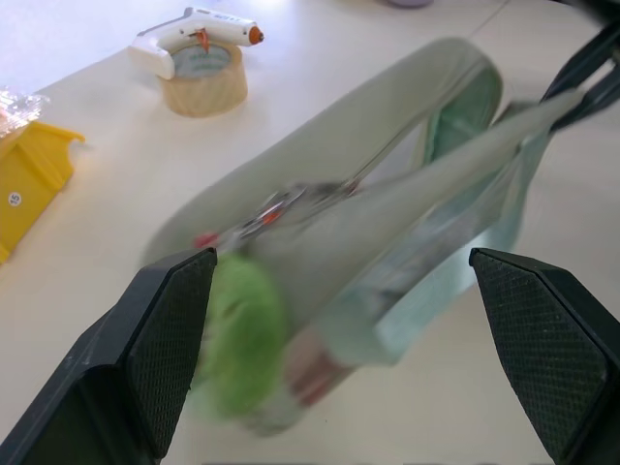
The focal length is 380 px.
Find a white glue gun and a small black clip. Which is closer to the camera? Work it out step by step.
White glue gun: at (203, 24), depth ~ 42.0 cm
Small black clip: at (599, 50), depth ~ 20.2 cm
Compare the depths: 20.2 < 42.0
Answer: small black clip
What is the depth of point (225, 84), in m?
0.42
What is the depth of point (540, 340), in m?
0.07
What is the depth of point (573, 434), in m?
0.07
